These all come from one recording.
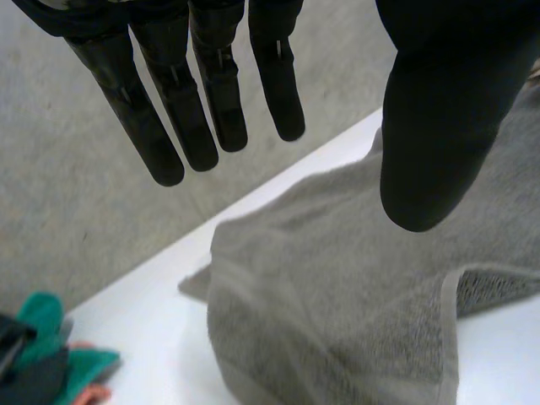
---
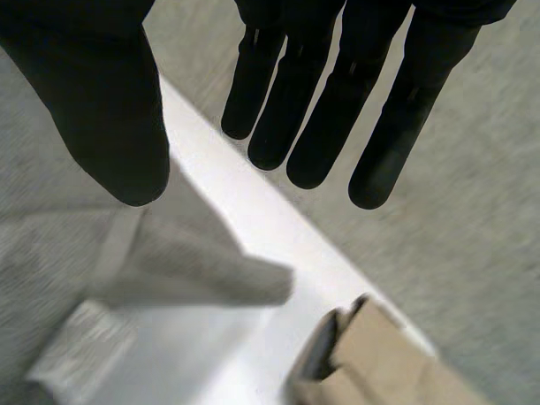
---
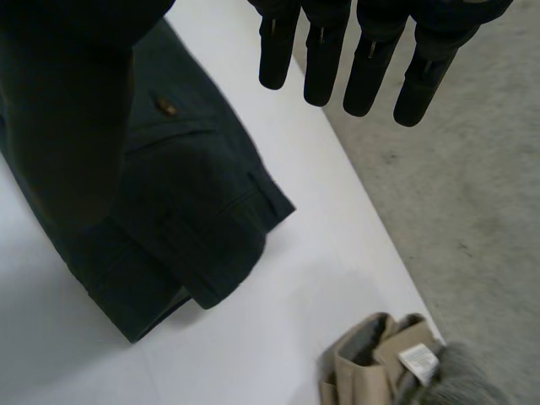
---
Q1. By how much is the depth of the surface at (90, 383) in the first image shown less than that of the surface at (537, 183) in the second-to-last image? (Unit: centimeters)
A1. 23.7

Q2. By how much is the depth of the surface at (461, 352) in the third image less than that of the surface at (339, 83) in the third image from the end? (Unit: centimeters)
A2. 51.5

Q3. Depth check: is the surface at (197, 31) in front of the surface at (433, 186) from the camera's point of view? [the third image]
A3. Yes.

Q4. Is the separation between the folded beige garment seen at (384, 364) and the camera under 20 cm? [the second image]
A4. No.

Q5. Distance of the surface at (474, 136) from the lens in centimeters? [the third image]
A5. 55.5

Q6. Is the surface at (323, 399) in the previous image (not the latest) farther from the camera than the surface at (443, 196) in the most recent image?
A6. No.

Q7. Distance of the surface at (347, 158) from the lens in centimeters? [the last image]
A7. 68.0

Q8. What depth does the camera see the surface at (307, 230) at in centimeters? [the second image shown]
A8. 62.2

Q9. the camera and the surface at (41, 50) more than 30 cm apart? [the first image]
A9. Yes.

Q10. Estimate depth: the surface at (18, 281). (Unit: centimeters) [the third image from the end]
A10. 54.4

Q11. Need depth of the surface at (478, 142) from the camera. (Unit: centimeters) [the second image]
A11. 55.0

